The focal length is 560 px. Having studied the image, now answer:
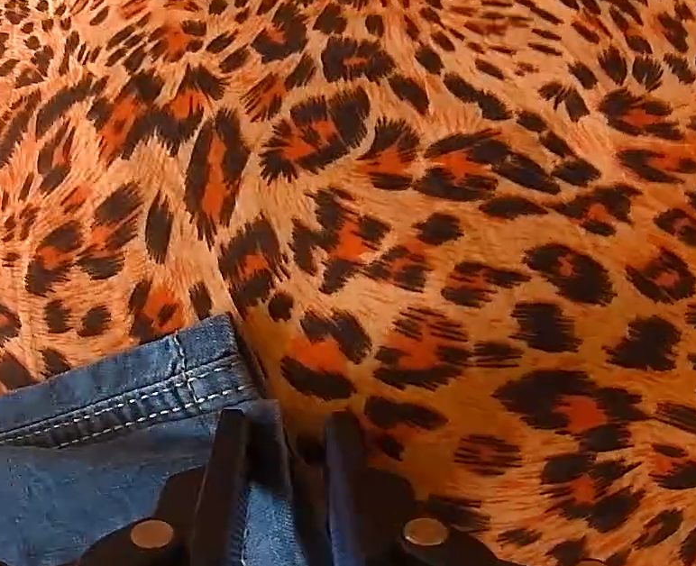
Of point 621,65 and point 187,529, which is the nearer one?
point 187,529

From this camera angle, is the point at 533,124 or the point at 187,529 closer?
the point at 187,529

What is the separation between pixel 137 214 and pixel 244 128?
40 mm

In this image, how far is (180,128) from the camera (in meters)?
0.16

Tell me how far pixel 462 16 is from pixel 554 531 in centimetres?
14.0

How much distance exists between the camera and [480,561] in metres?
0.07

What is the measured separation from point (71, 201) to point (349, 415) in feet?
0.36

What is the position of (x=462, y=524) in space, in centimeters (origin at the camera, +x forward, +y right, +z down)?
(12.2, 2.9, 5.7)

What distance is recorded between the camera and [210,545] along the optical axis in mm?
76

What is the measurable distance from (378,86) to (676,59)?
3.62 inches

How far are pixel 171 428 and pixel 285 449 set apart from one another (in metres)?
0.03

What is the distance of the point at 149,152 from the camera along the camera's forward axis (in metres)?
0.16

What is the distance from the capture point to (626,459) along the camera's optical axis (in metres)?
0.12

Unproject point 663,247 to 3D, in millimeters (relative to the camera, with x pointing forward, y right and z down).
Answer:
(127, 82, -9)

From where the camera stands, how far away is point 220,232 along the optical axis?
0.15 meters

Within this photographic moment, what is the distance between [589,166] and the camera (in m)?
0.14

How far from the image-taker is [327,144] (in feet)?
0.48

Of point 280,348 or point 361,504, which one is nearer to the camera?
point 361,504

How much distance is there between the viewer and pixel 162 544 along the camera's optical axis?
0.239 feet

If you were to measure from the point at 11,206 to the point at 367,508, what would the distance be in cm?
15.6

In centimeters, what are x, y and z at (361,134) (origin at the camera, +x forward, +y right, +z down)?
(14.6, 0.4, -3.9)
